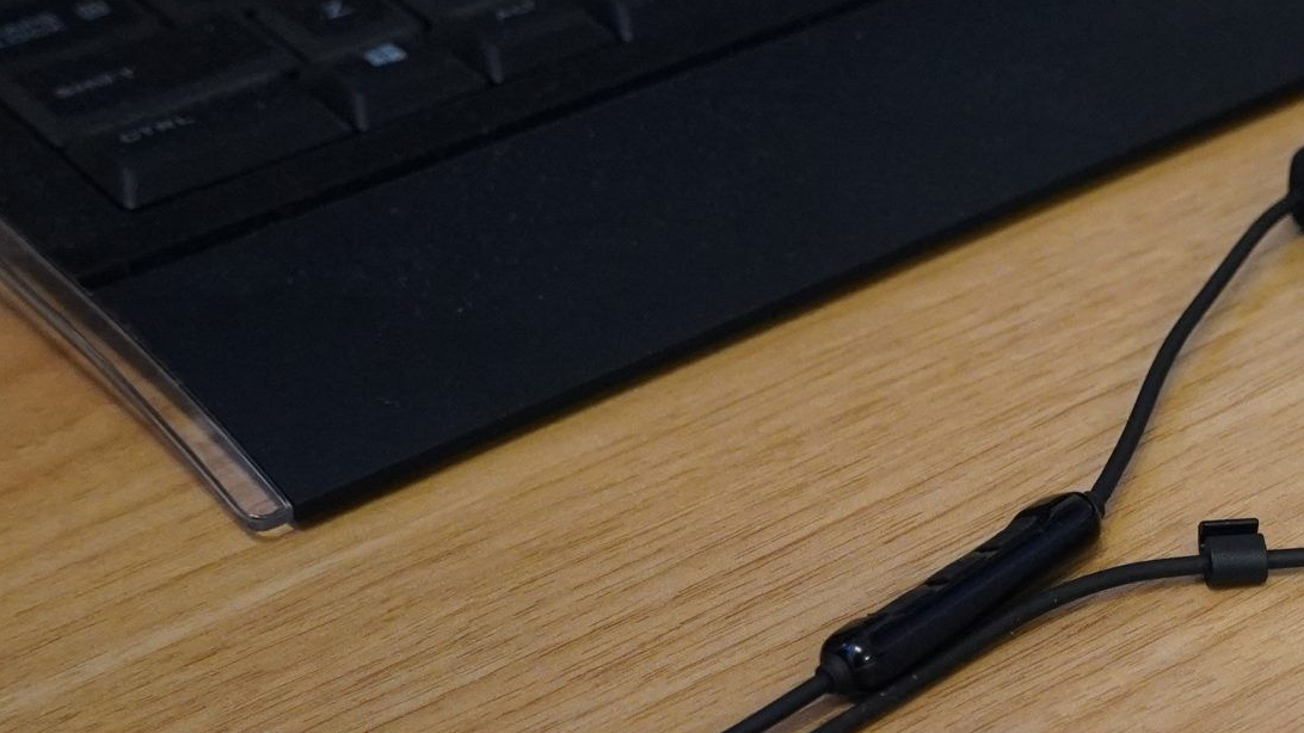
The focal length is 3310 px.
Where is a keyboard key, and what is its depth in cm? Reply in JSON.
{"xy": [145, 77], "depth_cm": 46.3}
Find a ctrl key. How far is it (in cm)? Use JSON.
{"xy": [202, 143], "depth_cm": 45.5}
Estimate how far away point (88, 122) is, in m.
0.457
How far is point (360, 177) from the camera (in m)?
0.458
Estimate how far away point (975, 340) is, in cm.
45.3
